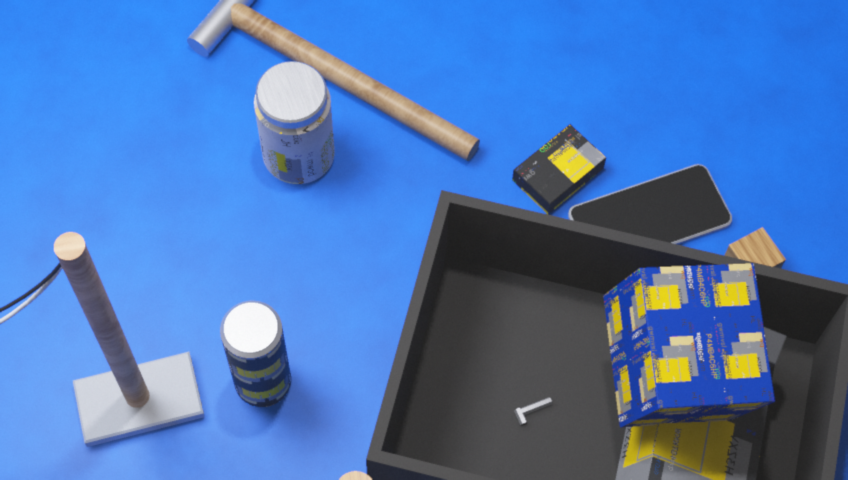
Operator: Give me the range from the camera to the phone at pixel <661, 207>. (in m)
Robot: 1.50
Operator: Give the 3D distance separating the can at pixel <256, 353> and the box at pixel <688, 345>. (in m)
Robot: 0.36
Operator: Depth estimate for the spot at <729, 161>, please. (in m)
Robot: 1.54
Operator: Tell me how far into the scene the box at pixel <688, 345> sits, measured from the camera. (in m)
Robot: 1.25
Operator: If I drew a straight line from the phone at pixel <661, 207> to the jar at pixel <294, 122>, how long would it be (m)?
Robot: 0.37
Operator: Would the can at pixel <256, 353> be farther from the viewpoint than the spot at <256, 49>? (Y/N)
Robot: N
